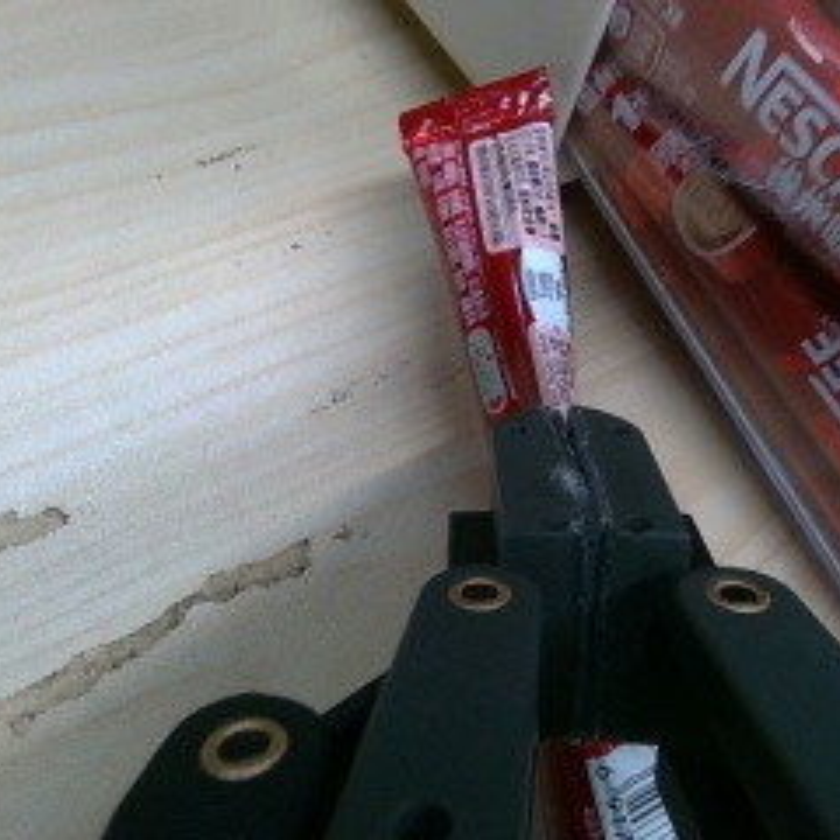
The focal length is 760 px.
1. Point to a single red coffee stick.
(502,264)
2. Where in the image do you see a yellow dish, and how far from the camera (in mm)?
I don't see a yellow dish.
